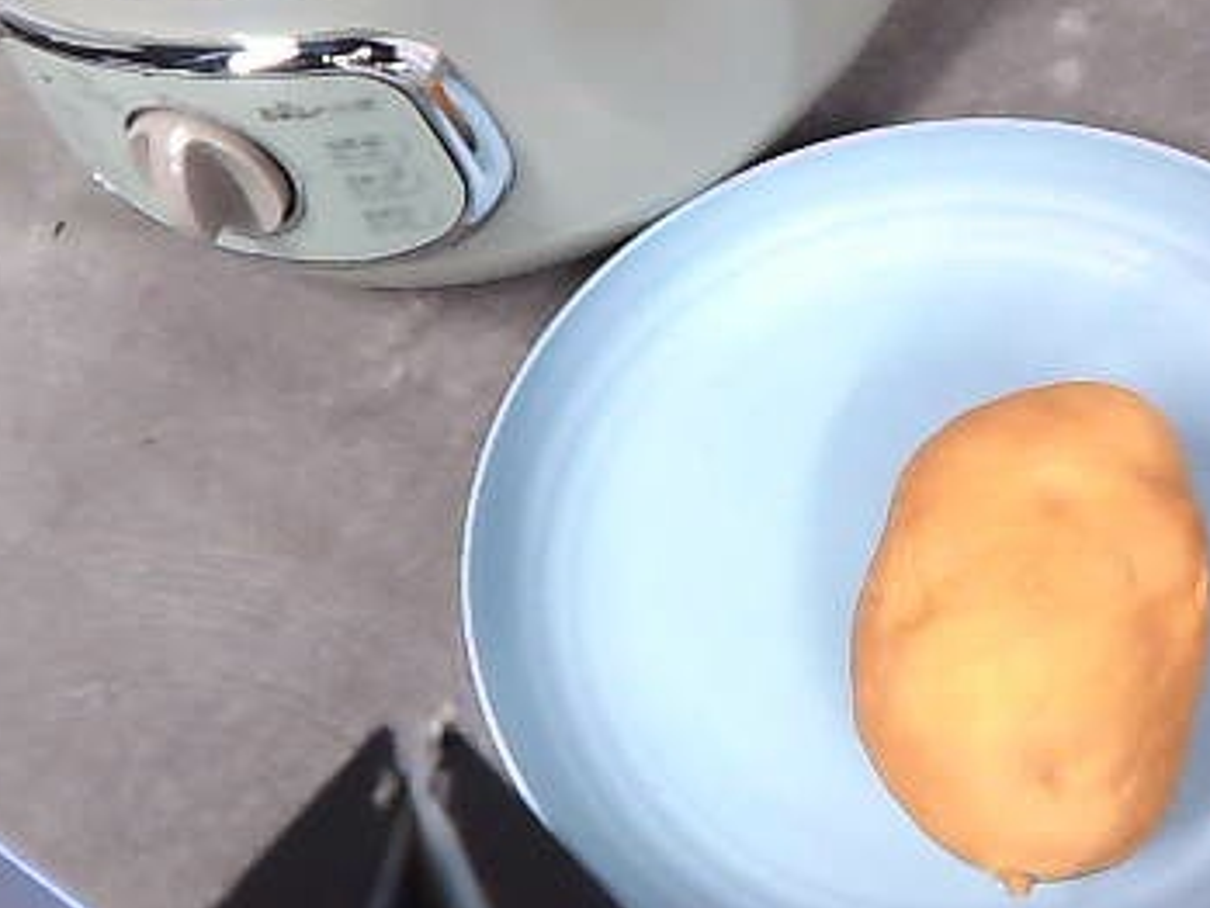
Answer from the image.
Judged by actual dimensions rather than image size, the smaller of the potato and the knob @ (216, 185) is the knob.
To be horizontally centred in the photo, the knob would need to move right.
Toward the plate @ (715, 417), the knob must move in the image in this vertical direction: down.
